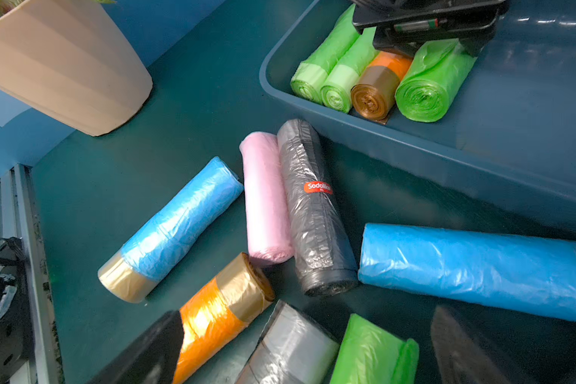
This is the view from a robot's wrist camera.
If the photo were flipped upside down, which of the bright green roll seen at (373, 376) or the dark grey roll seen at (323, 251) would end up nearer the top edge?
the bright green roll
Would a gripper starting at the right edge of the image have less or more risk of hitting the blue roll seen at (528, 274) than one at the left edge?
more
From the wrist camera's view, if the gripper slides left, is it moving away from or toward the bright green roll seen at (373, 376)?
away from
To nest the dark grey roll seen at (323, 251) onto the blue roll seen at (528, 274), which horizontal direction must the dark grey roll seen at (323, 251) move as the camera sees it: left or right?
right
